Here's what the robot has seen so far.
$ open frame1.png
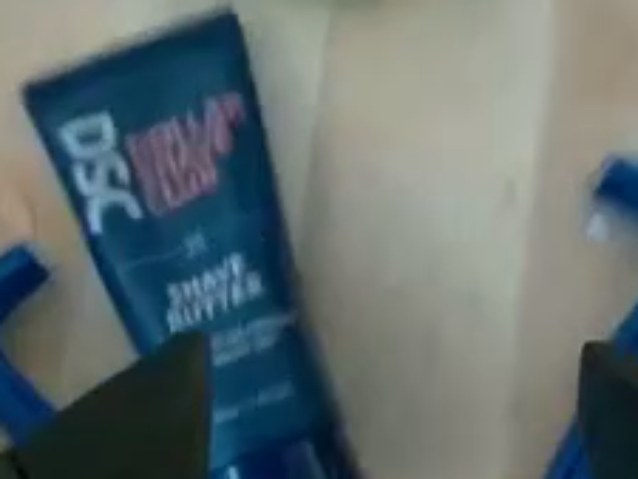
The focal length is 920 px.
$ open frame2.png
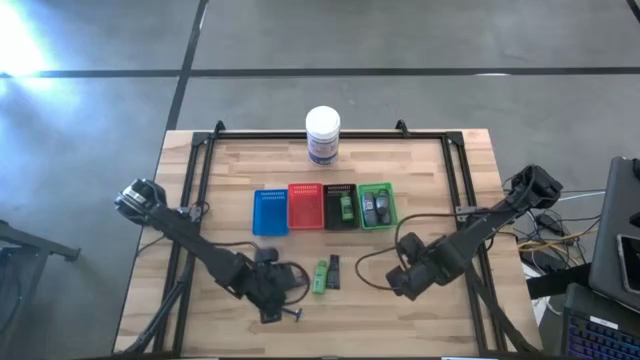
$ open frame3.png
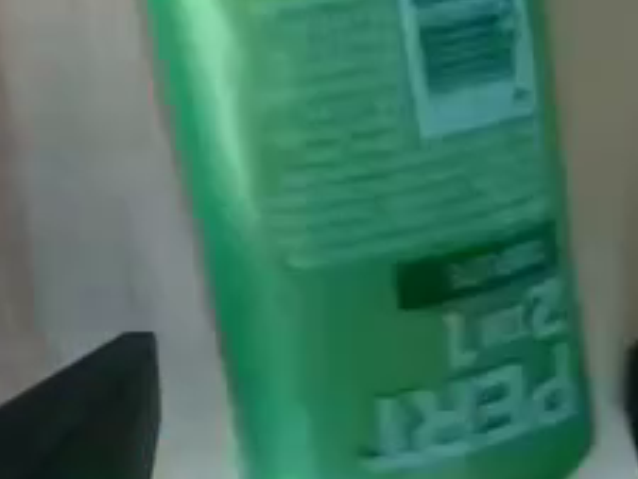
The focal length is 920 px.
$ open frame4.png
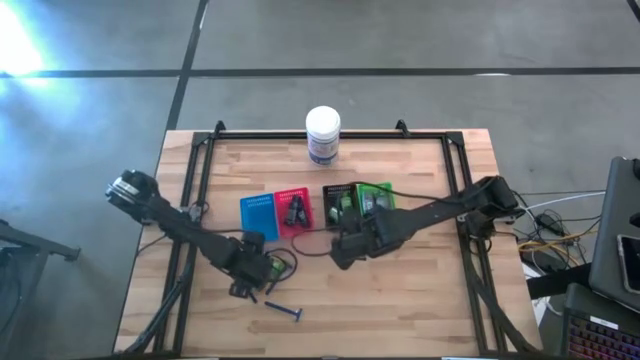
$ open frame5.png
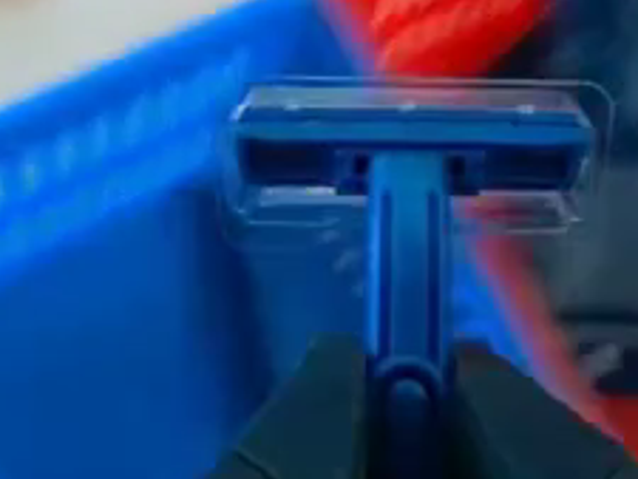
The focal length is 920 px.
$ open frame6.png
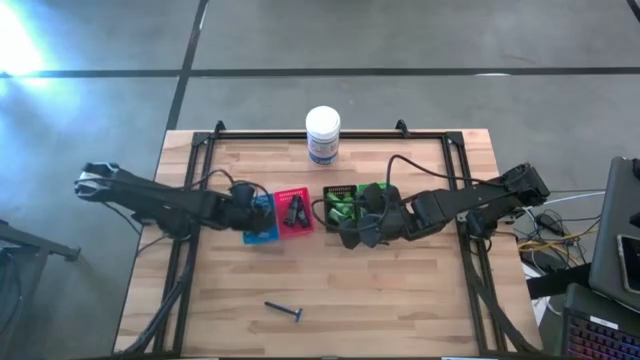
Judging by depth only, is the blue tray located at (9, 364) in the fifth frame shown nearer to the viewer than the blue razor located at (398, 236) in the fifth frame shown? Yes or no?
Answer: no
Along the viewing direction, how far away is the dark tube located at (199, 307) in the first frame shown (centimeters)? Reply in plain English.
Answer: About 17.1cm from the camera.
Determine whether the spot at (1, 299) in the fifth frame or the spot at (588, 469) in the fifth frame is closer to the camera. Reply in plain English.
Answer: It looks like the spot at (588, 469) in the fifth frame is nearer.
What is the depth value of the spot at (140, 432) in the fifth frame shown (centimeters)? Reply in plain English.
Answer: It's roughly 21.2cm from the lens.
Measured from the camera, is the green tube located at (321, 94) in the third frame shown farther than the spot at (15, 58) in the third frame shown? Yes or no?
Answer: no
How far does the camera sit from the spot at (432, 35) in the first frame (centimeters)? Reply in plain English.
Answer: I'd estimate 19.5cm.
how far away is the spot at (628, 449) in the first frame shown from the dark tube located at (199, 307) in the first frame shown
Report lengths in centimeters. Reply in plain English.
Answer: Somewhere around 9.5cm.
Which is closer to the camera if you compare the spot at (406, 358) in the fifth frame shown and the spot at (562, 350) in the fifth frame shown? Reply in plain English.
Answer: Looks like the spot at (406, 358) in the fifth frame shown.
